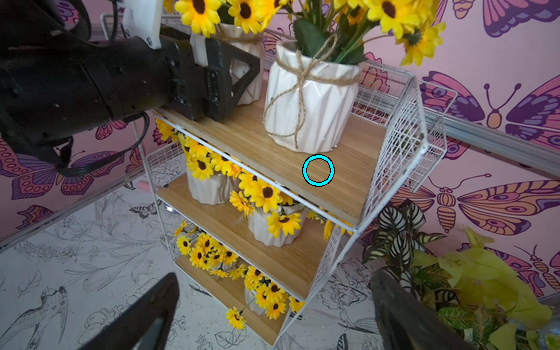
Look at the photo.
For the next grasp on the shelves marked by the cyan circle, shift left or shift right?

Right.

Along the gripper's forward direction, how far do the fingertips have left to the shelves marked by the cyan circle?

4.1 inches.

